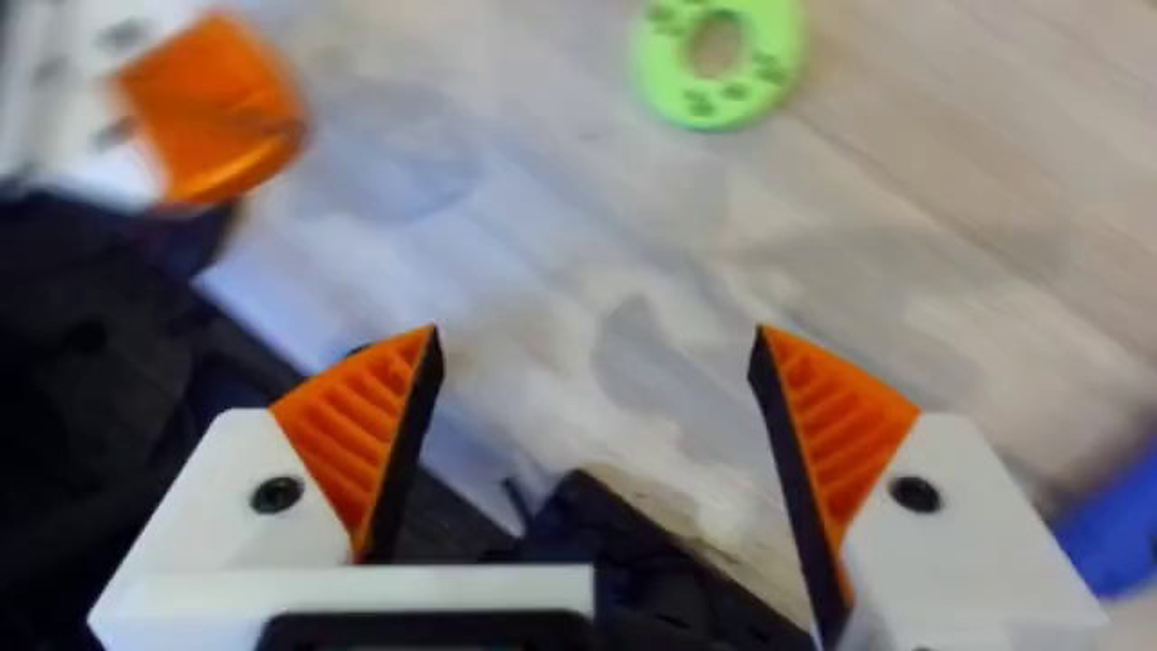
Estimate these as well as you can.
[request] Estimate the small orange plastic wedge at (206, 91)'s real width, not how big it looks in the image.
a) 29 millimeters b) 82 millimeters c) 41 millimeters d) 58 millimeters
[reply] d
